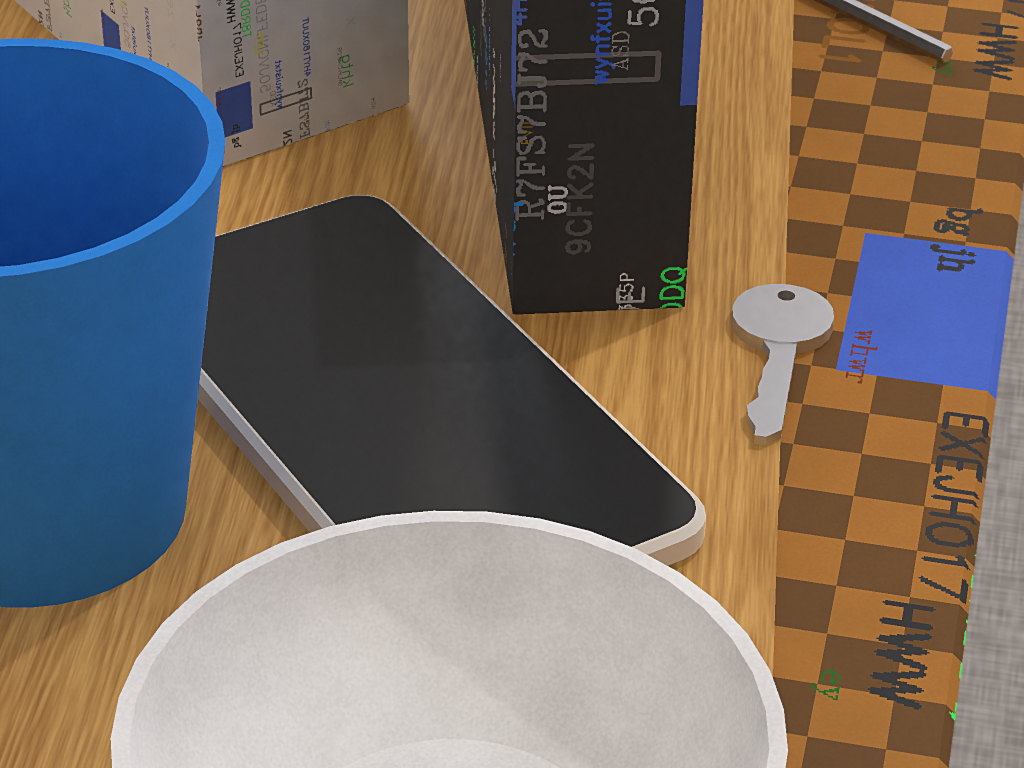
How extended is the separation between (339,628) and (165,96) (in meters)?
0.109

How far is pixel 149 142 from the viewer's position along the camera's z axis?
50.5cm

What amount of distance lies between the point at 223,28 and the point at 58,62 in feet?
0.350

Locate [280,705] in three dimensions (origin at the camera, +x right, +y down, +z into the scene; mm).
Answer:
(-41, 57, 461)

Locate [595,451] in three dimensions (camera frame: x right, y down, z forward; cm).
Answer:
(1.7, 1.4, 52.9)

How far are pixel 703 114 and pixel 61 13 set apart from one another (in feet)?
0.549

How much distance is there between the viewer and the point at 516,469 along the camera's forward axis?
0.524 metres

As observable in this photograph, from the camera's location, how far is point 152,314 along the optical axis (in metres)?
0.466

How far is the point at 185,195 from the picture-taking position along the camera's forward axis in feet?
1.517

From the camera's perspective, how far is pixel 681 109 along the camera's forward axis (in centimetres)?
55.3

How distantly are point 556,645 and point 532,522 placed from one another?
2.3 centimetres

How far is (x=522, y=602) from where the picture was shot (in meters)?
0.471

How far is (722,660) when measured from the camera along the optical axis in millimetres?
446

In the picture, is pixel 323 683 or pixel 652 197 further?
pixel 652 197

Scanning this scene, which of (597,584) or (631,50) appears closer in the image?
(597,584)

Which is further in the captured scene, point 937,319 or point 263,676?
point 937,319

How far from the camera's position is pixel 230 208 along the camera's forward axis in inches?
24.25
